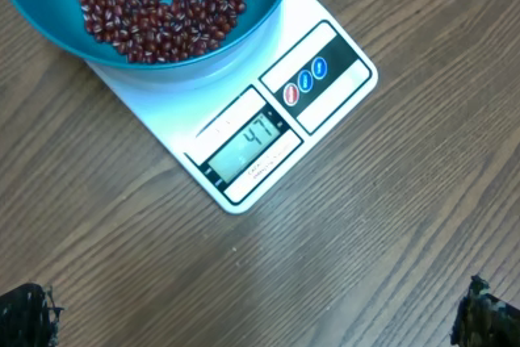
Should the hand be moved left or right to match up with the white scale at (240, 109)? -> Should be left.
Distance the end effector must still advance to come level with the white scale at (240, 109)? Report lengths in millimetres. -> Still 213 millimetres.
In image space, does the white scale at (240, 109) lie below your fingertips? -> No.
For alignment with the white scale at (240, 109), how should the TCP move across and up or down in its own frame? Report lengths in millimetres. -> Go 12 millimetres left and 29 millimetres down.
